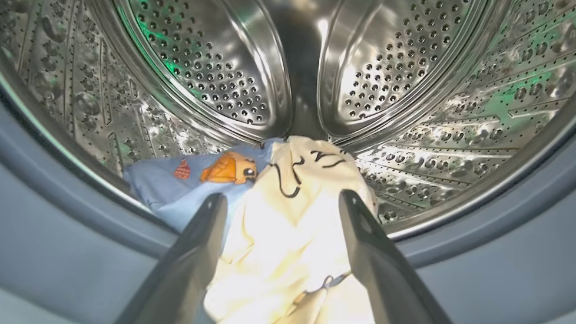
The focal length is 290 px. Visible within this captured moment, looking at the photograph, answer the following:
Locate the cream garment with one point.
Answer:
[280, 249]

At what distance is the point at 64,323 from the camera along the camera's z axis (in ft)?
0.399

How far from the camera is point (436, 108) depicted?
386 mm

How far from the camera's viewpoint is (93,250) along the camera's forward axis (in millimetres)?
149

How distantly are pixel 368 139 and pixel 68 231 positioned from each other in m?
0.386

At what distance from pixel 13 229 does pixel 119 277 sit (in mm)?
52

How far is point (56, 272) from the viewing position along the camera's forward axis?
0.129m

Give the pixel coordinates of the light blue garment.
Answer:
[174, 182]

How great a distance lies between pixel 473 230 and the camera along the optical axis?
164mm

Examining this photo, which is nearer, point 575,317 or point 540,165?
point 575,317

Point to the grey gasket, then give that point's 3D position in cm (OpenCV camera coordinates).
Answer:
(3, 196), at (-12.5, 1.5, 12.3)

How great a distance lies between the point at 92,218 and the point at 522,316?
215 mm

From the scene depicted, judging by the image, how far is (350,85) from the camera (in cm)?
41.7

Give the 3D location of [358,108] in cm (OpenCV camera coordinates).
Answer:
(10.7, -8.2, 43.5)

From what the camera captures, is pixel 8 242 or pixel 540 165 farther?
pixel 540 165

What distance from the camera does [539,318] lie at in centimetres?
12.1

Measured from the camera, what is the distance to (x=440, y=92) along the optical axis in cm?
37.9

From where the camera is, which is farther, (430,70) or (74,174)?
(430,70)

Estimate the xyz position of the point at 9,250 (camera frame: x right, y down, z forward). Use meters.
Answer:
(-0.116, 0.037, 0.117)

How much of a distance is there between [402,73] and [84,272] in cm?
40.2
